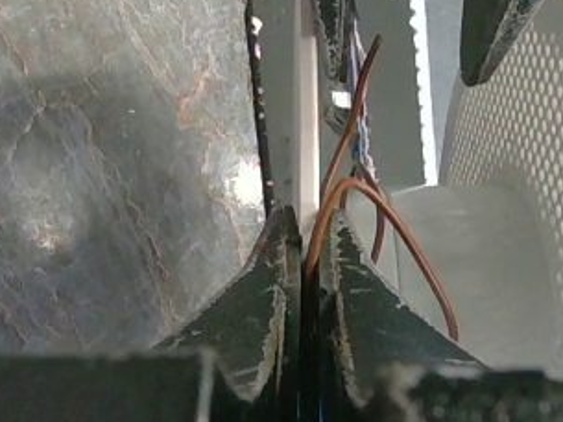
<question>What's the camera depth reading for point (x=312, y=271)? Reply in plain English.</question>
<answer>The camera's distance to point (x=312, y=271) comes out to 11.3 cm.</answer>
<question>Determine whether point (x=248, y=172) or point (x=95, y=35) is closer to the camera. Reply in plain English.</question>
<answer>Point (x=248, y=172) and point (x=95, y=35) differ in depth, and the closer of them is point (x=95, y=35).</answer>
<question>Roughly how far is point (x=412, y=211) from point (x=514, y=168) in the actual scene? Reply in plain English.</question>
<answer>Measured in 3D, the distance from point (x=412, y=211) to point (x=514, y=168) is 3.1 cm.</answer>
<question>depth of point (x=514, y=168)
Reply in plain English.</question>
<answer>The distance from the camera to point (x=514, y=168) is 19.7 cm.</answer>
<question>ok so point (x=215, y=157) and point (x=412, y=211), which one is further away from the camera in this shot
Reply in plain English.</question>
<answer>For point (x=215, y=157) versus point (x=412, y=211), the deeper object is point (x=215, y=157).</answer>
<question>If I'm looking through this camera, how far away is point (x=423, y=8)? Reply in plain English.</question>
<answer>The distance from the camera to point (x=423, y=8) is 40.4 cm.</answer>
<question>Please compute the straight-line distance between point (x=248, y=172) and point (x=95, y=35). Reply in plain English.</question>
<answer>The actual distance between point (x=248, y=172) and point (x=95, y=35) is close to 9.6 cm.</answer>
